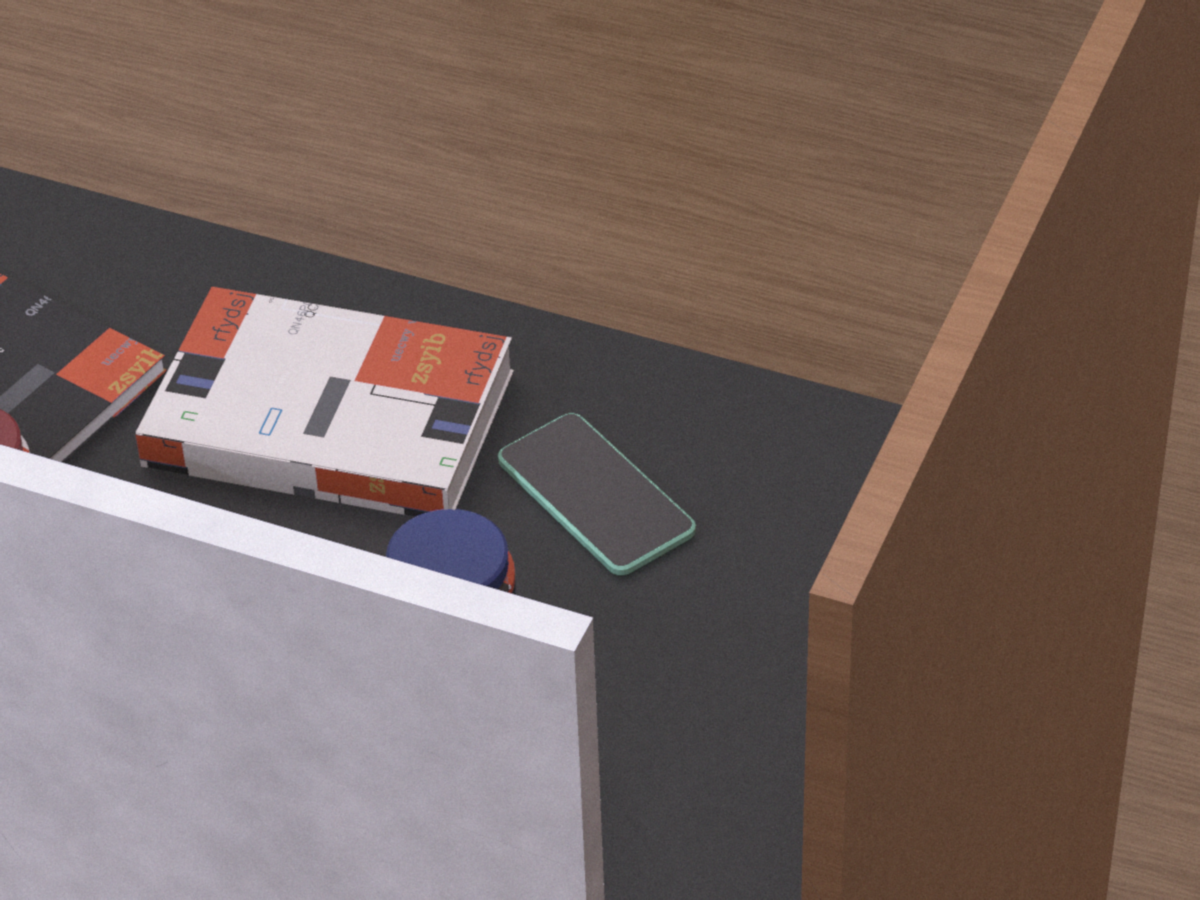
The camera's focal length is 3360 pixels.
Of the phone at pixel <596, 494> and the spot at pixel <192, 81>, the one in front from the camera's view is the phone at pixel <596, 494>.
From where the picture was taken, the book at pixel <326, 403> is about 2.30 metres away.
The spot at pixel <20, 279> lies at roughly 2.45 metres from the camera.
The distance between the lens and the spot at pixel <235, 449> is 2.27 metres.
The camera sees the spot at pixel <651, 333> at a depth of 3.59 metres.
The depth of the spot at pixel <623, 633> is 2.19 metres.
The camera sees the spot at pixel <241, 215> at a depth of 3.75 metres.
